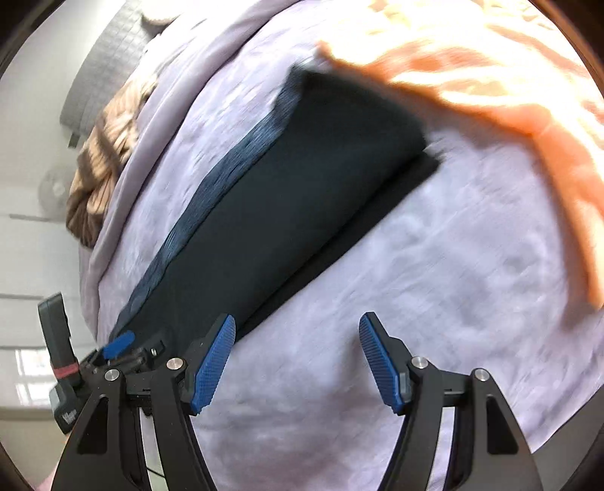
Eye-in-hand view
Operator: Is the spot at (x=421, y=175) more in the foreground than the spot at (x=155, y=120)?
1: Yes
2: No
Robot: 1
Operator: How far is the spot at (x=438, y=148) from me, looking through this camera?
1: 12.6cm
2: 37.3cm
3: 21.7cm
Robot: 1
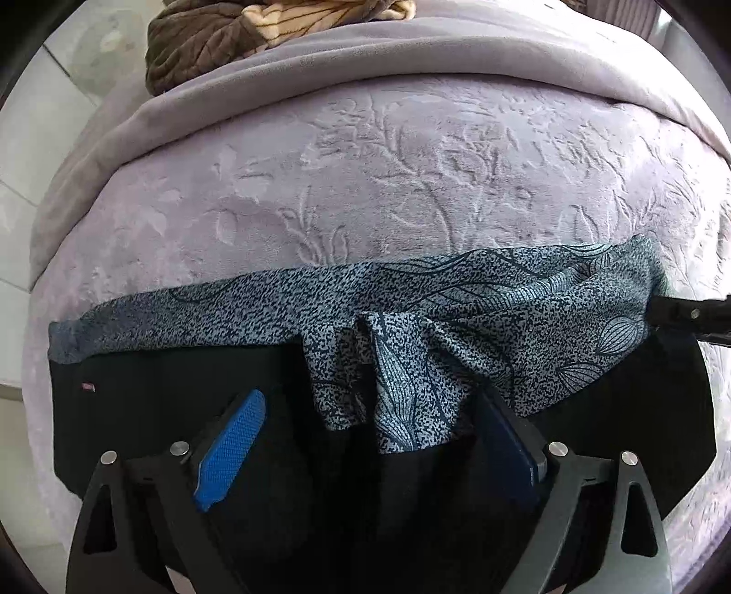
Operator: Is the spot at (x=463, y=304) more in the foreground than the spot at (x=162, y=153)?
1: Yes
2: No
Robot: 1
Operator: How far is the spot at (x=312, y=104) from me, looking through this camera?
1: 10.6cm
2: 19.9cm
3: 5.6cm
Robot: 2
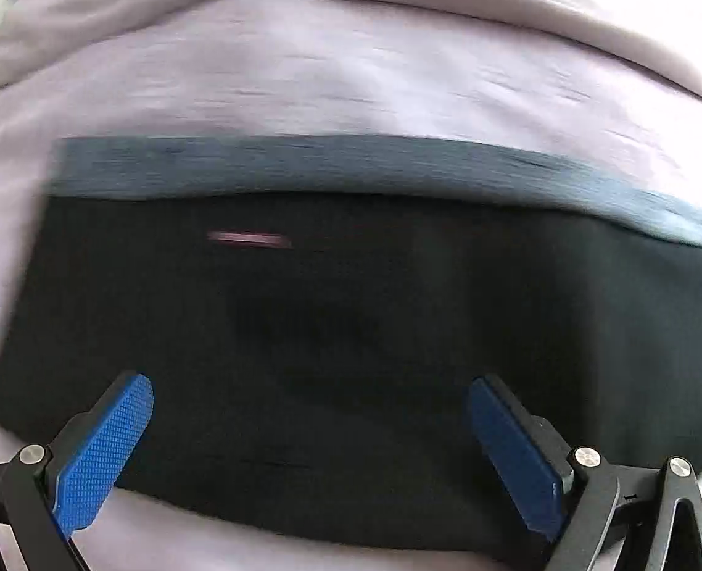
Operator: Is the spot at (x=20, y=61) more in the foreground than the spot at (x=572, y=394)?
1: No
2: Yes
Robot: 1
Operator: How far is the spot at (x=601, y=124) from me, looking through this camera?
1: 12.2cm
2: 23.3cm
Robot: 2
